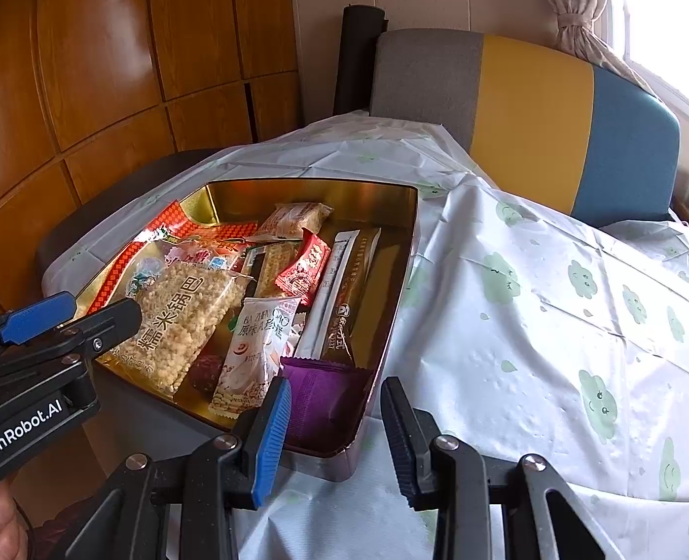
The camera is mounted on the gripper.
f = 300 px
Figure out the depth difference between the surface at (268, 105) and the closer surface at (220, 242)
Give it in inches. Leave out the unit.
=> 33.3
Say how far the surface at (484, 79) is from the surface at (268, 105). Give it in inches. Leave out the unit.
=> 34.9
What's the depth to the surface at (484, 79)? Give it in inches. Leave out the unit.
=> 28.0
How far does the surface at (344, 241) lie from the point of view of this shot? Give it in inches. Leave out the unit.
=> 11.3
